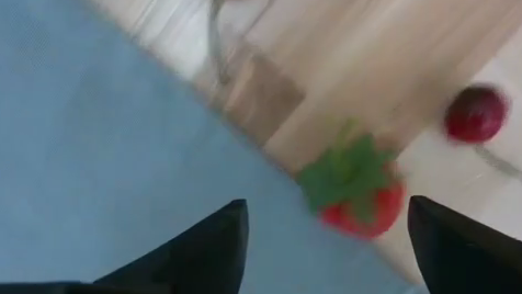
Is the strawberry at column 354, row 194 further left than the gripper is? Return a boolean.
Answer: False
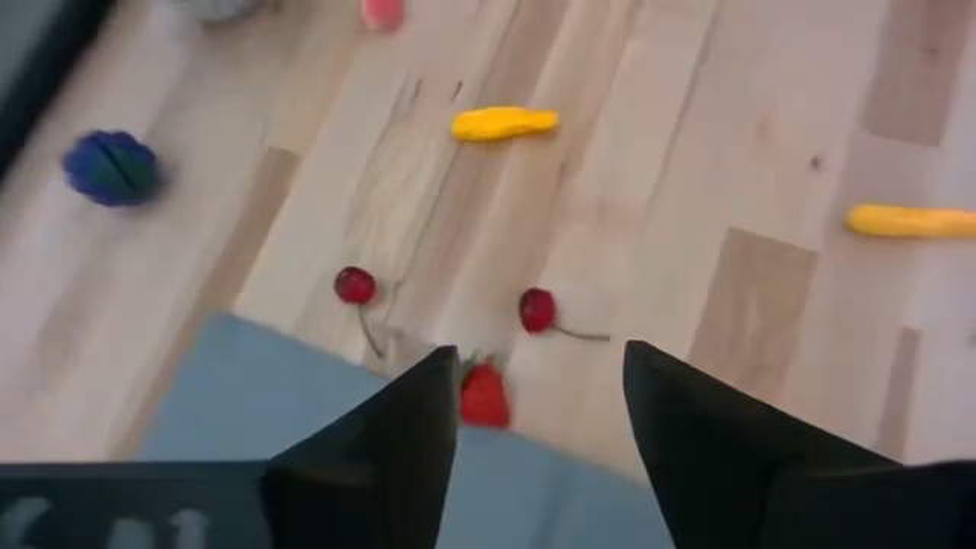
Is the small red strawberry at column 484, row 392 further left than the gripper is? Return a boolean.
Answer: True
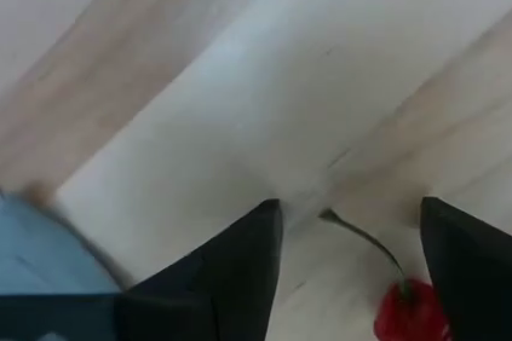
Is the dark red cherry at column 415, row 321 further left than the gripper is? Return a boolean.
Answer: False
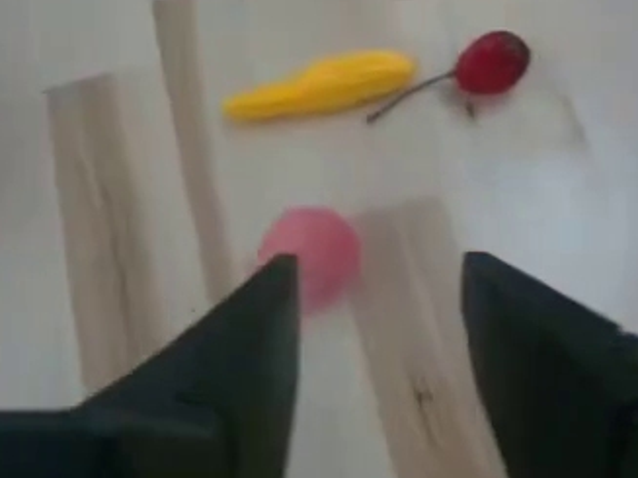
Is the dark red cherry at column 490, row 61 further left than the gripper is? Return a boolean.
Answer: False
